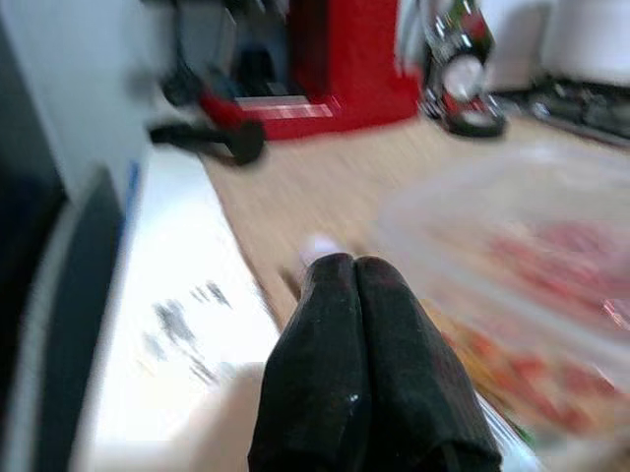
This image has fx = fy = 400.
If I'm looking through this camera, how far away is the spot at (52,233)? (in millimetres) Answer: approximately 443 mm
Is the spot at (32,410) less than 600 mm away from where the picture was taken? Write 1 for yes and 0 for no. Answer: 1
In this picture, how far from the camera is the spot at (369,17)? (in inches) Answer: approximately 16.0 in
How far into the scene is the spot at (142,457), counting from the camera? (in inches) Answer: approximately 5.6 in
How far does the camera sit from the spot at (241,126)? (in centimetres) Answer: approximately 36.4 cm
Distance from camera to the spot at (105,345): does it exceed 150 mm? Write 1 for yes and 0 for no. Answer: 1
